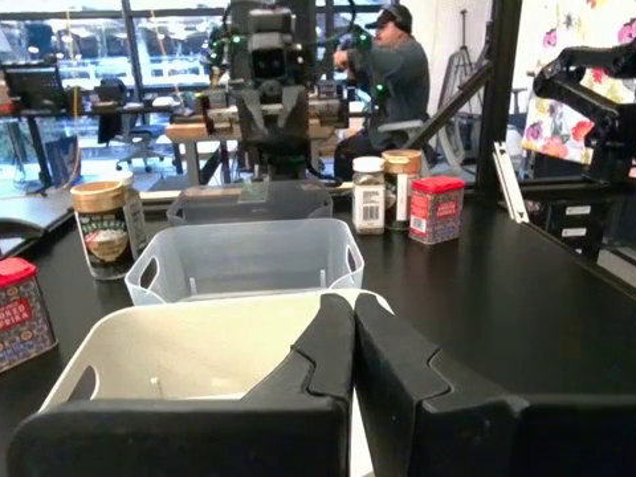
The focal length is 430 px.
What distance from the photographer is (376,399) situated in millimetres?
78

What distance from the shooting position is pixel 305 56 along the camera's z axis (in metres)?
0.530

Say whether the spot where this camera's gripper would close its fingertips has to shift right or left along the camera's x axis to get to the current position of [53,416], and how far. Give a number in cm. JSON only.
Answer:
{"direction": "left", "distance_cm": 3.0}

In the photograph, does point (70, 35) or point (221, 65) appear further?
point (70, 35)

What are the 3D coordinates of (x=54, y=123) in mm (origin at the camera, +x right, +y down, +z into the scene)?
(-1896, -826, 3028)

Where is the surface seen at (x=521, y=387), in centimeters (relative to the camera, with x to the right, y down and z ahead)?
(17.0, 12.5, 35.9)

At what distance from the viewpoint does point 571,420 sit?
35 mm

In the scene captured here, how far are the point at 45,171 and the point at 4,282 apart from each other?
332.3 centimetres

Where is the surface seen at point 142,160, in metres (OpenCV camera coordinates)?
(-1.310, -0.577, 3.164)

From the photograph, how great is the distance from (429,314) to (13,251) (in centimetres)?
57.3

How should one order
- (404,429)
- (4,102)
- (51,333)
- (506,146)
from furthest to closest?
(4,102), (506,146), (51,333), (404,429)

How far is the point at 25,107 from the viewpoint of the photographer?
2.890 meters

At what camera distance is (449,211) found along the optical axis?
24.22 inches

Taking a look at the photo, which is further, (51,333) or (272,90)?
(272,90)

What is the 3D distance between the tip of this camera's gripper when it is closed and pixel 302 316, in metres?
0.208

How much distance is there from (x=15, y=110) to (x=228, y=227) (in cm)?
323.4

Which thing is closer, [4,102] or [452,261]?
[452,261]

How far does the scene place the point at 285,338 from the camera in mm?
317

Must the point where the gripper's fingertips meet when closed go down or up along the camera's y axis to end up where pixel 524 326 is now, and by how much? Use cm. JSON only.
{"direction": "down", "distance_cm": 7.0}

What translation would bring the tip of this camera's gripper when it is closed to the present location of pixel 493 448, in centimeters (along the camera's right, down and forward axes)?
(0.8, -0.1, -7.1)

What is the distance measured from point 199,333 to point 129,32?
3.401 m

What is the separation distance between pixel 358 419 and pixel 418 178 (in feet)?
1.410

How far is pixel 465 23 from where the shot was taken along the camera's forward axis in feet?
10.415

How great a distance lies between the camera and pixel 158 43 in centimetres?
308.6

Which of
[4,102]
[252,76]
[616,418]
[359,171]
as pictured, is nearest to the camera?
[616,418]

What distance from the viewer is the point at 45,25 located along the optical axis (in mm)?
2985

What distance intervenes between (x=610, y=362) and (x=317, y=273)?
0.288 metres
